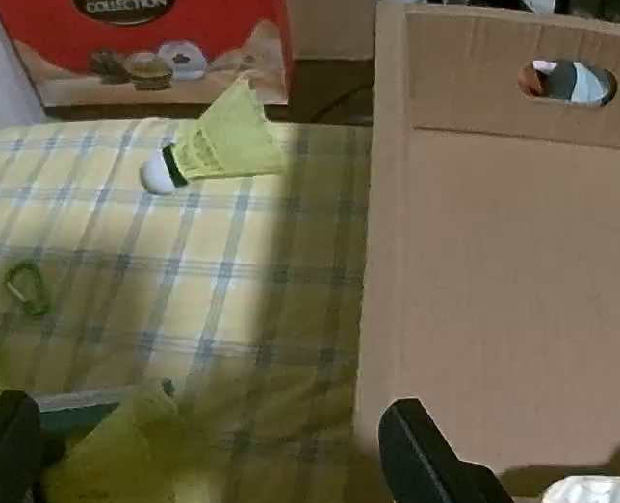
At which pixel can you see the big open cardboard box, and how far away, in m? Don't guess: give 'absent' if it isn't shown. <592, 299>, 0.284 metres
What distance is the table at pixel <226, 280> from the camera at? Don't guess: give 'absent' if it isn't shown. 0.306 metres
